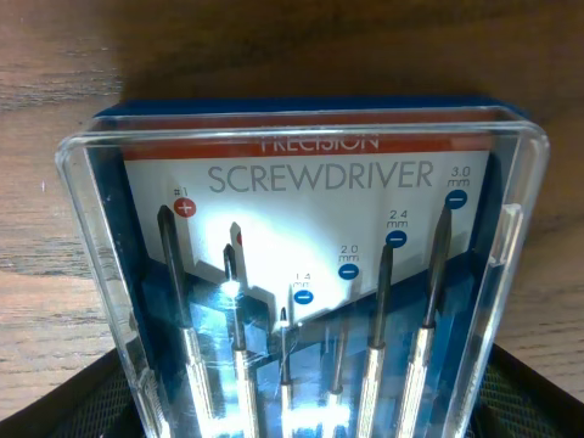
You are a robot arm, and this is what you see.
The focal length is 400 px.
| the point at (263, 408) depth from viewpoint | 10 cm |
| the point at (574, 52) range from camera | 6 cm |
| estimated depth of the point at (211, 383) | 9 cm |
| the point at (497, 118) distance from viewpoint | 6 cm |
